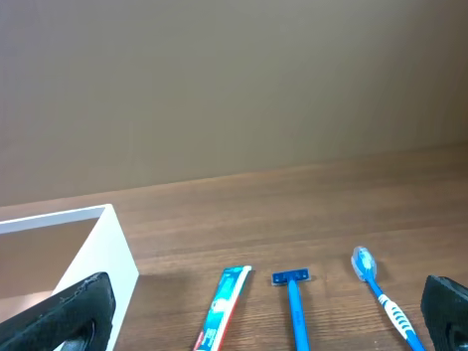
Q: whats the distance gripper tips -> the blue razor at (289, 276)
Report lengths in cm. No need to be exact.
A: approx. 27 cm
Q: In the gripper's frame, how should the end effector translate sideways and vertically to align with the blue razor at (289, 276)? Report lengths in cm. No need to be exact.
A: 1 cm right and 18 cm down
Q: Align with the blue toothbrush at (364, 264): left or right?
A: right
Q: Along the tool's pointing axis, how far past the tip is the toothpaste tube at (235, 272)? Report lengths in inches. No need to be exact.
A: approx. 8 in
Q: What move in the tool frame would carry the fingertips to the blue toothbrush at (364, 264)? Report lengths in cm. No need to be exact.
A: 9 cm right, 16 cm down and 20 cm forward
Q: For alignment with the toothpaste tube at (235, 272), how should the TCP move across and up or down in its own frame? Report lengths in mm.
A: 47 mm left and 183 mm down
